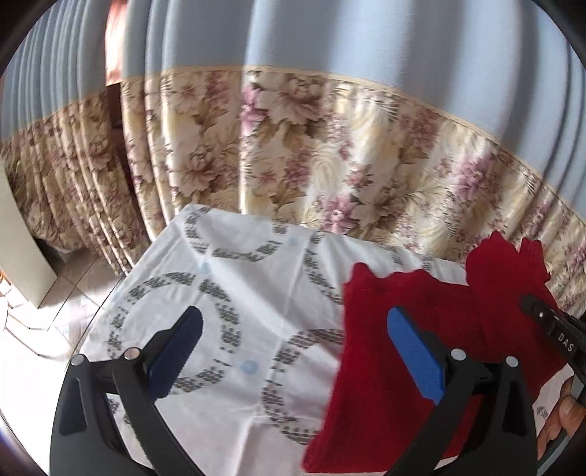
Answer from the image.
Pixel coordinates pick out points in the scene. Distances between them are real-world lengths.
- distance from the spot at pixel [194, 415] to the spot at pixel [237, 287]: 6.5in
- the spot at pixel [233, 62] distance from the spot at pixel [243, 140]: 7.7in
- 3D dist the spot at pixel [314, 257] to the spot at pixel [348, 307]: 5.2in
